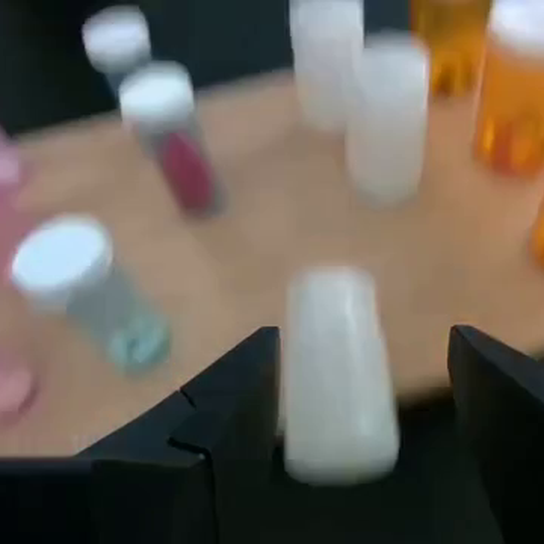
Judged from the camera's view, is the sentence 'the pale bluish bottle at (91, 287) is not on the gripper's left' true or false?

False.

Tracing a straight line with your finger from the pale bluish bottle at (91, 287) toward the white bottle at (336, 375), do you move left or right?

Right.

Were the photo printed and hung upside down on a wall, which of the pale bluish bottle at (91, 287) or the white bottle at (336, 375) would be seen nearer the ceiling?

The white bottle.

